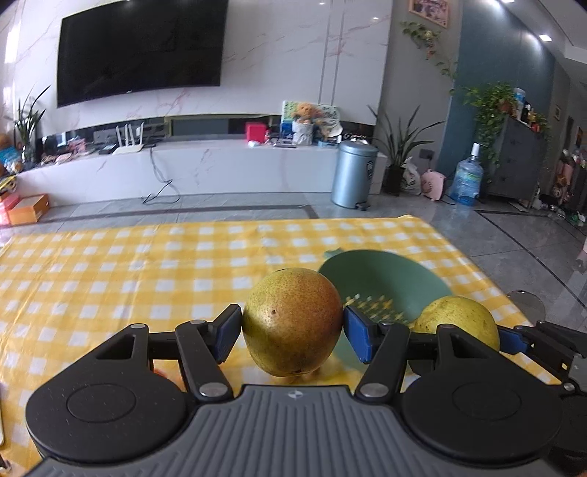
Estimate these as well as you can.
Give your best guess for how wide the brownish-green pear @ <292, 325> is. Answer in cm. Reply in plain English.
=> The real-world width of the brownish-green pear @ <292, 325> is close to 5.3 centimetres.
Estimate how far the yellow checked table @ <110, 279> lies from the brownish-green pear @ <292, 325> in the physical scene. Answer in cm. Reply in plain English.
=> The brownish-green pear @ <292, 325> and the yellow checked table @ <110, 279> are 41.1 centimetres apart.
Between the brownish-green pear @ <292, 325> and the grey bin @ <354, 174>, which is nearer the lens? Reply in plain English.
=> In this photo, of the grey bin @ <354, 174> and the brownish-green pear @ <292, 325>, the one closer to the camera is the brownish-green pear.
